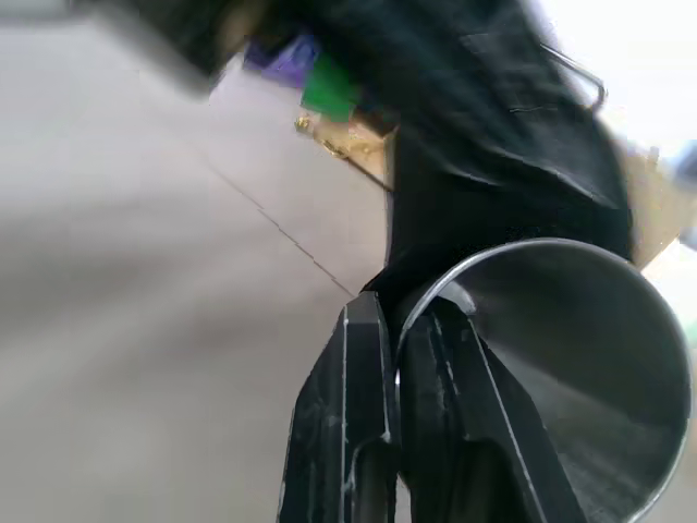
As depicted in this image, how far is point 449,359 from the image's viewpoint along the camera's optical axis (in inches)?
2.62

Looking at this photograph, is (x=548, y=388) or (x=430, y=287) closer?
(x=430, y=287)

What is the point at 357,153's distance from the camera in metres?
0.43

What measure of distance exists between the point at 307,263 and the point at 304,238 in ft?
0.09

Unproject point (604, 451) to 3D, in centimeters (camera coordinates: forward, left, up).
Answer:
(8.7, -5.4, -3.9)

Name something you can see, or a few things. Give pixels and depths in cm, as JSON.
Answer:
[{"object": "metal cup", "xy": [566, 360], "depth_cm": 10.1}]

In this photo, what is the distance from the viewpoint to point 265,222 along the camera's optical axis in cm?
28.1

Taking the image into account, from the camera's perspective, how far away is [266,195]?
1.003 feet

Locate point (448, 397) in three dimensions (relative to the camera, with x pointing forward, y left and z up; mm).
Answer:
(62, -15, -20)

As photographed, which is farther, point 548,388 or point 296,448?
point 548,388

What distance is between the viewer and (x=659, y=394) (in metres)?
0.08

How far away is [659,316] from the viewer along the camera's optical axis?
0.08 meters

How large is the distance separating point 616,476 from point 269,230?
0.746ft

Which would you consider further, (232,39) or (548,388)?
(548,388)

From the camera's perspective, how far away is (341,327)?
73mm

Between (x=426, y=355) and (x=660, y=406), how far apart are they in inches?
2.03

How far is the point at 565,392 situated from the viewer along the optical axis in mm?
100

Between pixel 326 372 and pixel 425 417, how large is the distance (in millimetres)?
16
